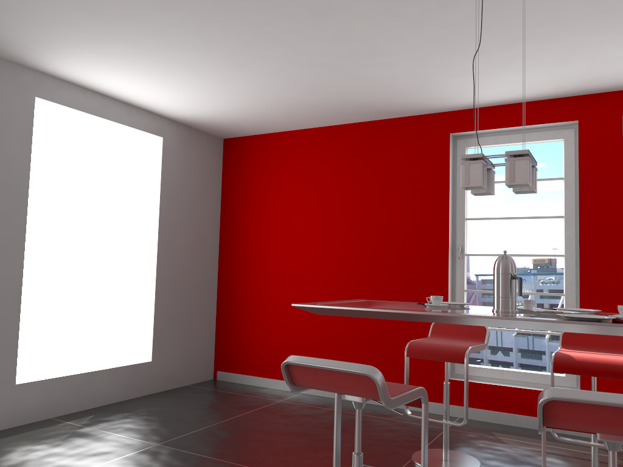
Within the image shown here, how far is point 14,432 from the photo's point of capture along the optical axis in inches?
147

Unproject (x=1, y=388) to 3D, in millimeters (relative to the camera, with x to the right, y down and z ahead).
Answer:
(-2160, 1079, 3760)

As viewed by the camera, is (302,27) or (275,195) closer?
(302,27)

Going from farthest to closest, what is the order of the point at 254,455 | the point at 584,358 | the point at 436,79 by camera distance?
the point at 436,79 > the point at 254,455 > the point at 584,358

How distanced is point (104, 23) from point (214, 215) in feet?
9.14

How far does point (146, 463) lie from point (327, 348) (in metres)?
2.24

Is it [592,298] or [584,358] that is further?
[592,298]

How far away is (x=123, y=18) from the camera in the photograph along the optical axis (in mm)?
3143

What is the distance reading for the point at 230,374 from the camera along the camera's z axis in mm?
5614

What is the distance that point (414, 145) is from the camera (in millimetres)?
4846

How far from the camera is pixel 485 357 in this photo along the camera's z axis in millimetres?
4520

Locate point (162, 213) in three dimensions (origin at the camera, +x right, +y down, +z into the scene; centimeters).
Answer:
(-141, -19, 512)

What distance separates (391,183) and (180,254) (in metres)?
2.16

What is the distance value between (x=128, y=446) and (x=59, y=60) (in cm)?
269

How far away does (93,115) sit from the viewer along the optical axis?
4.47 meters

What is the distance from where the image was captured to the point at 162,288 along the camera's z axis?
5103mm

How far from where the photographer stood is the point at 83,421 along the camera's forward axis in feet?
13.2

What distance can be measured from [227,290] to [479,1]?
3872 millimetres

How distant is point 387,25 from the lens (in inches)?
124

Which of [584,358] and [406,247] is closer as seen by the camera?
[584,358]

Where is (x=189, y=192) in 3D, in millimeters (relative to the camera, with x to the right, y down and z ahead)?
(-1232, -415, 5449)

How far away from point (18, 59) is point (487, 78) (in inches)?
132

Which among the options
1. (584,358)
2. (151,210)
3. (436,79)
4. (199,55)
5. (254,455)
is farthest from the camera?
(151,210)
